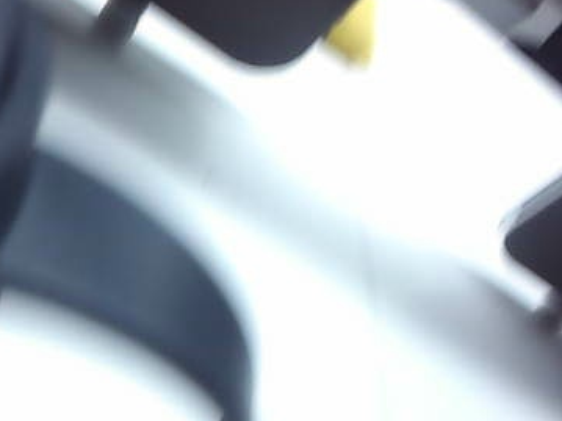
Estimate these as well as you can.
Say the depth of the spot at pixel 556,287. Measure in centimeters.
55.7 cm.

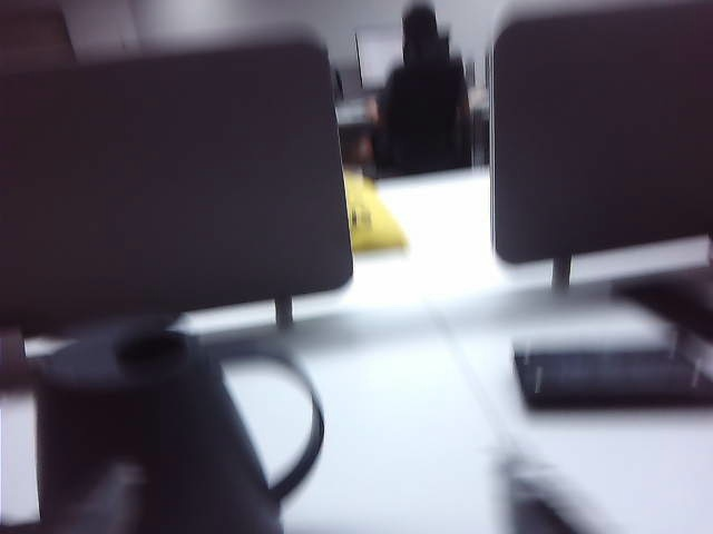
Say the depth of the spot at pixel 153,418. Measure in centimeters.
28.2 cm.

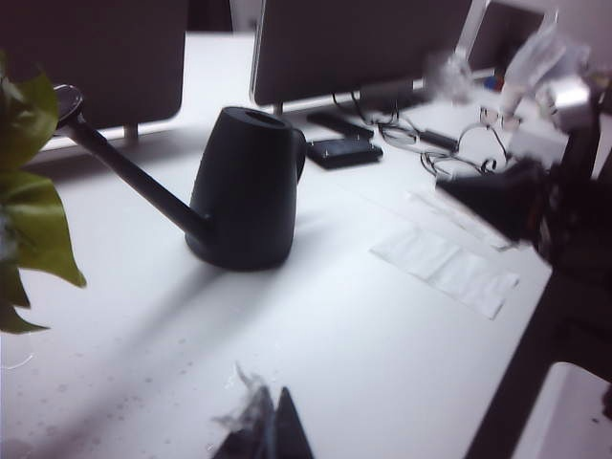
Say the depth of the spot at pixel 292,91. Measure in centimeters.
106.3 cm.

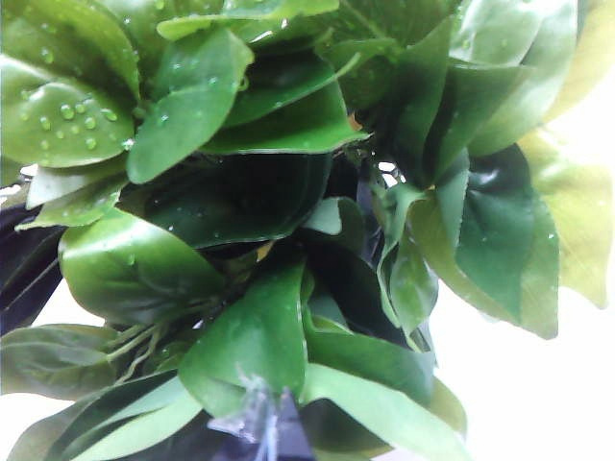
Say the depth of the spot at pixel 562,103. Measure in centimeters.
15.3 cm.

